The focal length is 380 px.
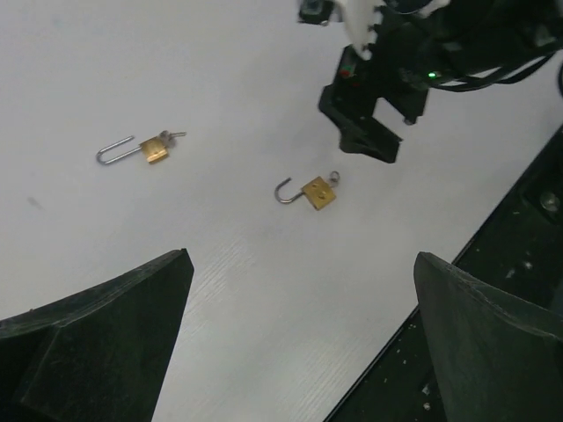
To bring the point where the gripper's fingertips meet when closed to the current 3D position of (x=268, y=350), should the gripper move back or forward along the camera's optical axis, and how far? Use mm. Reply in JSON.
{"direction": "forward", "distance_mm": 305}

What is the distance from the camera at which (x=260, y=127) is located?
532 millimetres

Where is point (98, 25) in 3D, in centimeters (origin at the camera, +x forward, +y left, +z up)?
(55.7, 25.5, 26.0)

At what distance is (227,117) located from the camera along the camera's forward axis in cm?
53.3

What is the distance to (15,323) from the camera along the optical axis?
84 mm

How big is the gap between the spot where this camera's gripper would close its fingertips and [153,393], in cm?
6.8

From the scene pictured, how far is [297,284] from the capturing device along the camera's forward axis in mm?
478

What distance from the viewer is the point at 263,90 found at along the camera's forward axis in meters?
0.55

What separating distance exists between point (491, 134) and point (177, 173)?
0.47m

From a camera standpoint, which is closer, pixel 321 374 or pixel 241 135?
pixel 321 374

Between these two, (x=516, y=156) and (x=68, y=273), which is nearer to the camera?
(x=68, y=273)

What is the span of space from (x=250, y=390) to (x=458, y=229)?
1.131 feet

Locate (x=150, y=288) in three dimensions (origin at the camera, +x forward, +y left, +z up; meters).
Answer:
(0.118, 0.039, -0.023)

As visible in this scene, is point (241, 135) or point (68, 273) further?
point (241, 135)

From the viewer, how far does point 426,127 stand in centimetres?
55.4

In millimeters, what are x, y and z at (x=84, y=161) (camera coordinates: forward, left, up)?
(501, 245, 62)

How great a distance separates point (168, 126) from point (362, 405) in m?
0.43

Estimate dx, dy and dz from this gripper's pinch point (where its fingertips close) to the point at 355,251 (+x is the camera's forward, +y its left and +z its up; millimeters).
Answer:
(345, -89, -34)

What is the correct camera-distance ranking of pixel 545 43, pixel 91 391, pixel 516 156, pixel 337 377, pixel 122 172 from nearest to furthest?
pixel 91 391 → pixel 545 43 → pixel 337 377 → pixel 122 172 → pixel 516 156

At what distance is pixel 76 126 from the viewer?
51.3 cm

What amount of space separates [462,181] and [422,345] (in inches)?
9.41

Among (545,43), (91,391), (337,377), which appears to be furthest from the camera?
(337,377)

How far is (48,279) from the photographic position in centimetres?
46.0

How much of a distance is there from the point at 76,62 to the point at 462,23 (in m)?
0.50

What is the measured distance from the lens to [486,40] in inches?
9.46

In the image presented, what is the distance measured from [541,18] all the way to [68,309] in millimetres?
275

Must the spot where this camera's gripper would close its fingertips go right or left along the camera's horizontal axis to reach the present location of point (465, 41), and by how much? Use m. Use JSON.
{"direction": "right", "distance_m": 0.113}
